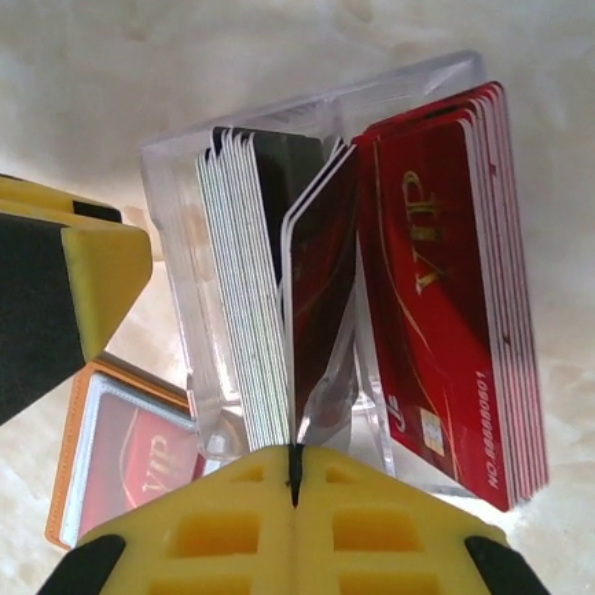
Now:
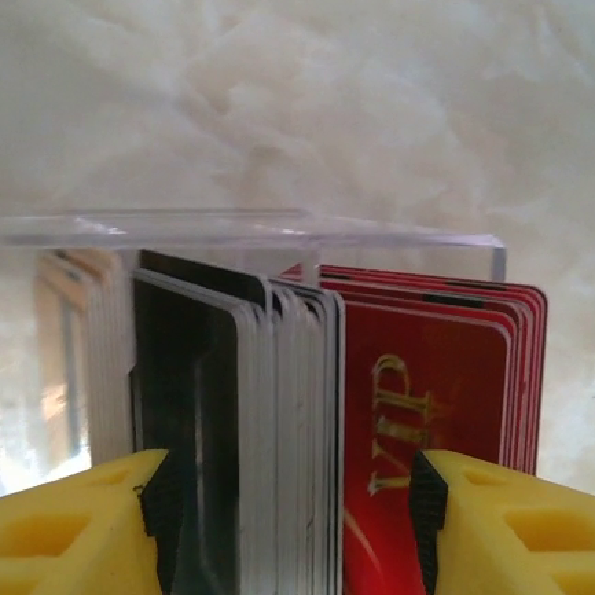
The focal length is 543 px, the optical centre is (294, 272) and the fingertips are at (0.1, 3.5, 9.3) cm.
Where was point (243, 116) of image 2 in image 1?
[384, 20]
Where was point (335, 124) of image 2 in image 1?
[466, 7]
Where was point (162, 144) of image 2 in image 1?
[323, 60]
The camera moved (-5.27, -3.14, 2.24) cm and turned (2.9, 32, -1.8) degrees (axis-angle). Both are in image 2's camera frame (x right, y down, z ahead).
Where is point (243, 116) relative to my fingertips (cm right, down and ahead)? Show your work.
Match in image 1: (384, 20)
Lens distortion: small
With the camera's turn undone = (384, 20) rotated by (-2.9, -32, 1.8) degrees = (78, 37)
Disparity in x = 78 - 243 = -165 px
Pixels from centre = 78 - 294 = -216 px
Depth = (focal length * move right - pixels from centre * move ahead) / disparity = (543 * (-5.27) - (-216) * 2.24) / (-165) = (-2861.61 - (-483.84)) / (-165) = -2377.77 / (-165) = 14.4 cm
Right of the camera = (x - centre x) * depth / focal length = (243 - 294) * 14.4 / 543 = -1.4 cm
Down from the camera = (y - centre y) * depth / focal length = (116 - 272) * 14.4 / 543 = -4.1 cm
From the fingertips = (right, down, depth) - fingertips = (-1.4, -4.1, 14.4) - (0.1, 3.5, 9.3) = (-1.5, -7.6, 5.1) cm
Between the fingers? no
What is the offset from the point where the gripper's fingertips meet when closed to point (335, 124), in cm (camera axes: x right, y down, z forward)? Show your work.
Match in image 1: (466, 7)
Lens distortion: small
With the camera's turn undone = (466, 7) rotated by (-2.9, -32, 1.8) degrees = (162, 46)
Disparity in x = 162 - 335 = -173 px
Pixels from centre = 162 - 294 = -132 px
Depth = (focal length * move right - pixels from centre * move ahead) / disparity = (543 * (-5.27) - (-132) * 2.24) / (-173) = (-2861.61 - (-295.68)) / (-173) = -2565.93 / (-173) = 14.8 cm
Right of the camera = (x - centre x) * depth / focal length = (335 - 294) * 14.8 / 543 = 1.1 cm
Down from the camera = (y - centre y) * depth / focal length = (124 - 272) * 14.8 / 543 = -4.0 cm
From the fingertips = (right, down, depth) - fingertips = (1.1, -4.0, 14.8) - (0.1, 3.5, 9.3) = (1.0, -7.5, 5.5) cm
Between the fingers? no
